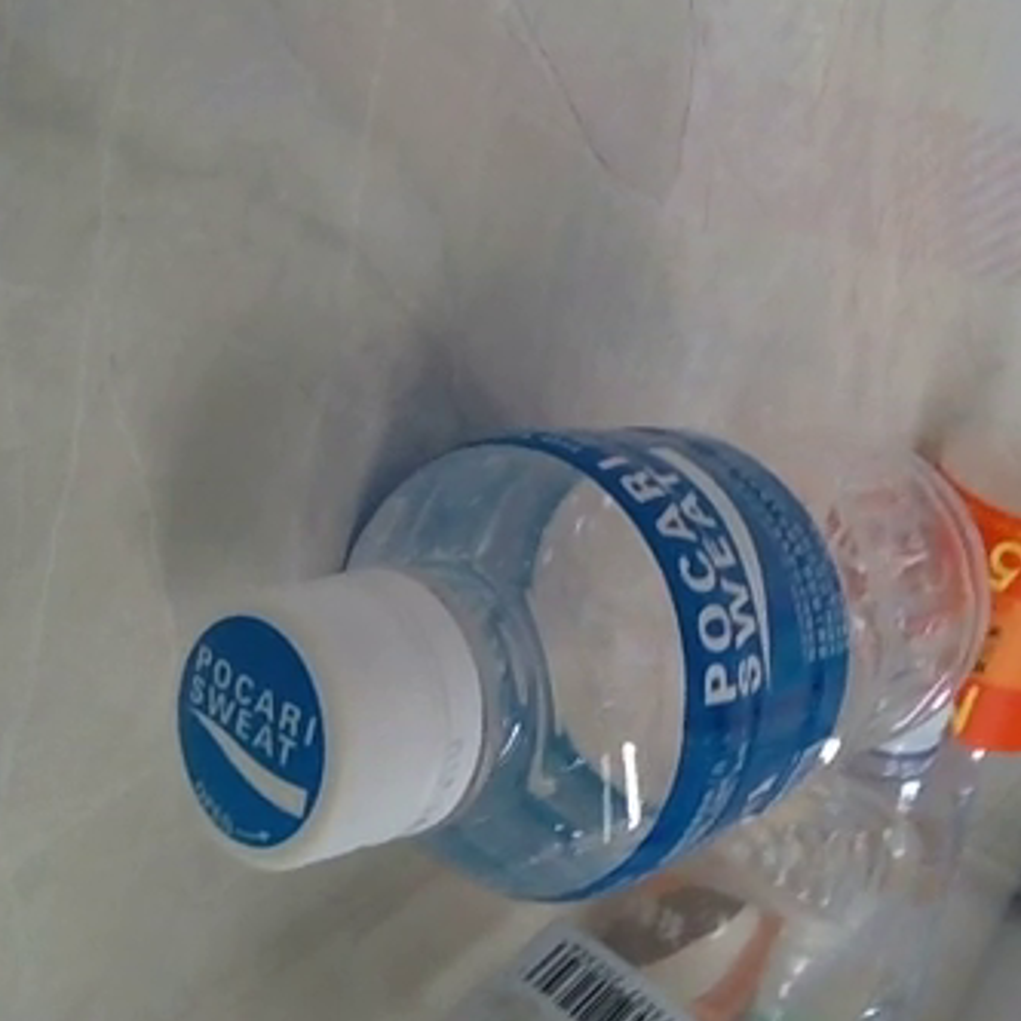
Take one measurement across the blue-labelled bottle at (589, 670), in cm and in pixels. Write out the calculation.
Physical size ≈ 5.9 cm
Edges: (463, 448), (690, 847)
Size in the image = √((690 - 463)² + (847 - 448)²) = 459 px
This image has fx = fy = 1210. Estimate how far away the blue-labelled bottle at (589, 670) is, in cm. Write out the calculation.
Depth = focal length × physical size / size in the image = 1210 × 5.9 / 459 = 15.6 cm
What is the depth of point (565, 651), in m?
0.149
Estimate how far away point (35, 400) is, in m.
0.133
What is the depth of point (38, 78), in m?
0.122
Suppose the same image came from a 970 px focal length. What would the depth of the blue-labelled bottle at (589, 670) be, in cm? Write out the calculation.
Depth = focal length × physical size / size in the image = 970 × 5.9 / 459 = 12.5 cm
